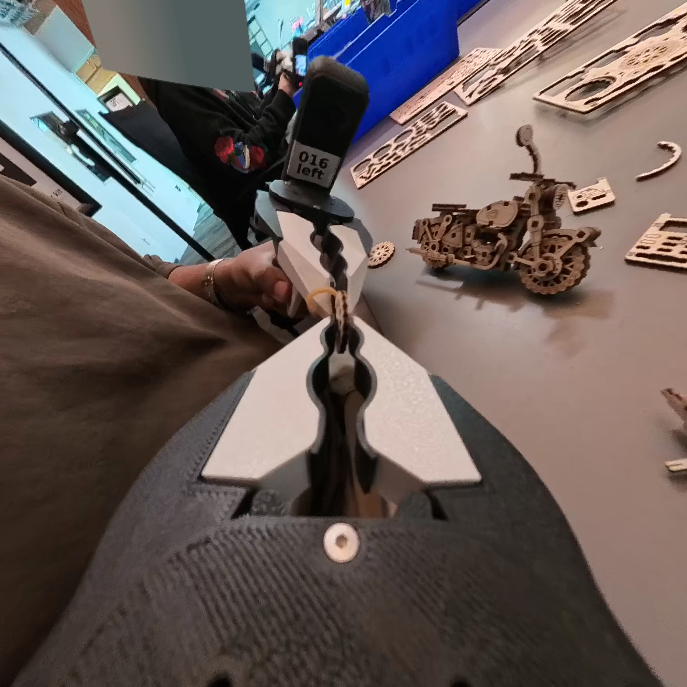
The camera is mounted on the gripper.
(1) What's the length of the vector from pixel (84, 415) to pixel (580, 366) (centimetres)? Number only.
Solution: 27.8
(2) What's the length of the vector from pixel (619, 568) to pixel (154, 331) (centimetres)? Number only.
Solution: 30.2
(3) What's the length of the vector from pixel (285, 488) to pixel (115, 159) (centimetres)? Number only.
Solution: 87.9
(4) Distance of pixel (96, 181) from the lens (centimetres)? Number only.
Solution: 361.6
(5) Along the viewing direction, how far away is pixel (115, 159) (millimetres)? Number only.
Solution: 642
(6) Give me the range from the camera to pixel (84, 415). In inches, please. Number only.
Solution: 6.6
